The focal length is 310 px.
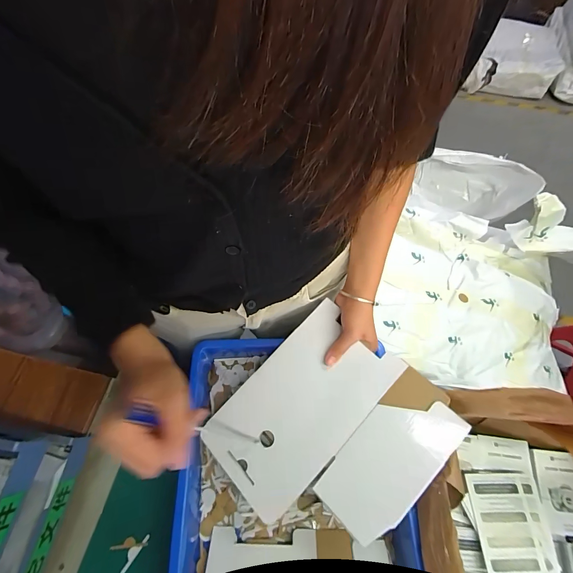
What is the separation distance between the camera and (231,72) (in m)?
0.133

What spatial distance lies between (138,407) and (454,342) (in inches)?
21.42

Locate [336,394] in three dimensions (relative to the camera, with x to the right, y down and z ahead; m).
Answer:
(0.065, 0.140, 0.396)

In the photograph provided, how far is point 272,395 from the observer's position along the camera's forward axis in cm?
41.0

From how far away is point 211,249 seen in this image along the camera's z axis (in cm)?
24.6

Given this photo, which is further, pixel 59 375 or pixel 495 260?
pixel 495 260

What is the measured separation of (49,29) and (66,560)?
580mm

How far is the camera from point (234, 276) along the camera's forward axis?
28.2cm

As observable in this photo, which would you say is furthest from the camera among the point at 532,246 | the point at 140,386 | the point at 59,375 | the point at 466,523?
the point at 532,246

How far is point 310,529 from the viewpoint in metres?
0.413

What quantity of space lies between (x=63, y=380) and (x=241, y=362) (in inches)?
10.99

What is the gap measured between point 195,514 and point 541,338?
0.720 metres

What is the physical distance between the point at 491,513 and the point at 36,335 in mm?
1097

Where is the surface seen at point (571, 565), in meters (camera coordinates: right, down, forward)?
(0.332, 0.325, 0.356)

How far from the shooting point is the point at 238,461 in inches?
15.20

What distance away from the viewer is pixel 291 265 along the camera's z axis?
1.010 ft

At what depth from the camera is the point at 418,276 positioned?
62.2 cm

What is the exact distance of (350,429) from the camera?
0.375 m

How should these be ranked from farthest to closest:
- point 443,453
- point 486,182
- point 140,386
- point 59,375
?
point 486,182 > point 59,375 > point 443,453 > point 140,386

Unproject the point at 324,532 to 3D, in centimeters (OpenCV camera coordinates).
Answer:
(5.0, 33.0, 40.9)

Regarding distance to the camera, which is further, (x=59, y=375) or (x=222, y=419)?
(x=59, y=375)

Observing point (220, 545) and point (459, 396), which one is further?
point (220, 545)

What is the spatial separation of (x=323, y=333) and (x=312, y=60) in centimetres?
33.8
